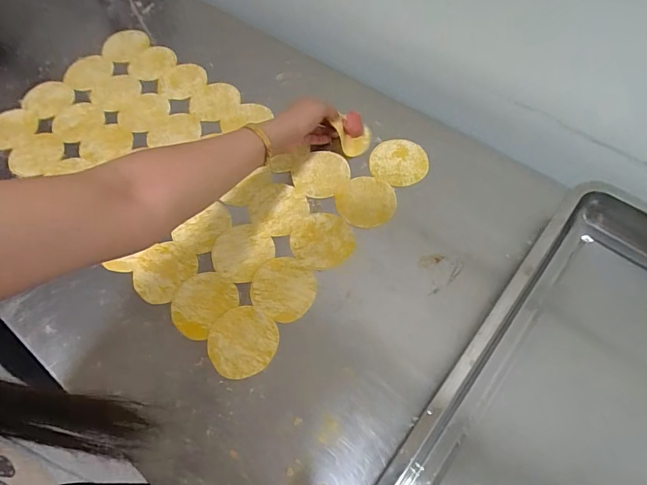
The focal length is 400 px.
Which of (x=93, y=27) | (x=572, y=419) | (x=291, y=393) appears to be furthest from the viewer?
(x=93, y=27)

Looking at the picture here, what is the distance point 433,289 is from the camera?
504 mm

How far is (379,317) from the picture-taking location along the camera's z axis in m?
0.488

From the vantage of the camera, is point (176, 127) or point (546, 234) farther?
point (176, 127)

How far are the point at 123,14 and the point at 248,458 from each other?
934mm

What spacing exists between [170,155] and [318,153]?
0.849 feet

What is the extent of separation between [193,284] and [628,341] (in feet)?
2.376

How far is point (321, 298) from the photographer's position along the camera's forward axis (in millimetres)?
496

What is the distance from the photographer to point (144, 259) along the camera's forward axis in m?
0.542

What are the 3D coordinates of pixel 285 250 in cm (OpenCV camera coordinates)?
(-5.0, 1.1, 53.2)

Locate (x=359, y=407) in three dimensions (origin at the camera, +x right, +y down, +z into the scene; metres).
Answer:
(0.041, 0.184, 0.447)

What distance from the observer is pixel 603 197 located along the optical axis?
0.504 metres

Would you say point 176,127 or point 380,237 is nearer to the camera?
point 380,237

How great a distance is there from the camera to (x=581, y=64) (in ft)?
1.943

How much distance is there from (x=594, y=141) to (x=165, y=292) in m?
0.705

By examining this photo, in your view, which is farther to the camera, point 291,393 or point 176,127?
point 176,127

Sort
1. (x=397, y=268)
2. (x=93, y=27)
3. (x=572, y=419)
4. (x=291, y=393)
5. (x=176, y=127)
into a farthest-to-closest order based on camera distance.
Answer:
1. (x=93, y=27)
2. (x=572, y=419)
3. (x=176, y=127)
4. (x=397, y=268)
5. (x=291, y=393)

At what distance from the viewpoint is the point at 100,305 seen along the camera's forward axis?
0.518 meters

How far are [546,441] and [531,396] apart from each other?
8.3 cm

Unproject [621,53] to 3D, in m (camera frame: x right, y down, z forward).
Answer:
(0.422, -0.267, 0.568)

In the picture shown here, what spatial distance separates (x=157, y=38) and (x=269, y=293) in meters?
0.676

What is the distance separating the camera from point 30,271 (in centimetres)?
26.4

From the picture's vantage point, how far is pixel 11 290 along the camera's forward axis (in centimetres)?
26.0
